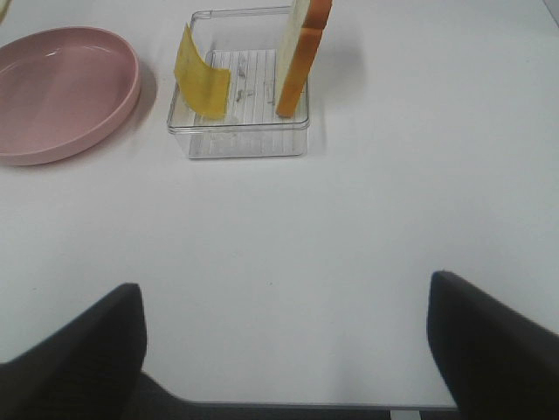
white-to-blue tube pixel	Not visible
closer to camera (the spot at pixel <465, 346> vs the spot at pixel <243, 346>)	spot at pixel <465, 346>
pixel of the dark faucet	Dark faucet not found
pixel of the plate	<61, 92>
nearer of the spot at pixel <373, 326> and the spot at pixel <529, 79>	spot at pixel <373, 326>
